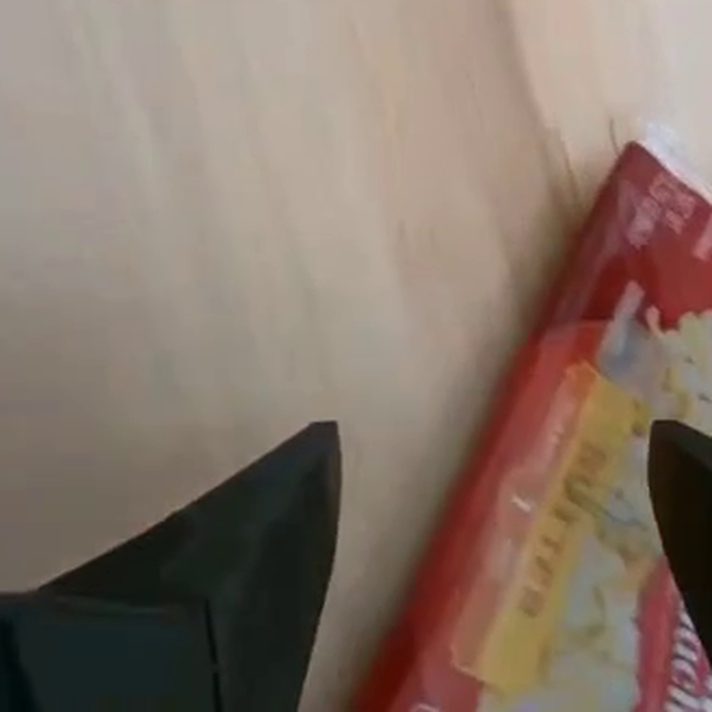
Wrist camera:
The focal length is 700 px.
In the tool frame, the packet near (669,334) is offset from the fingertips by 3.9 centimeters right, 0.1 centimeters up and 4.6 centimeters forward.
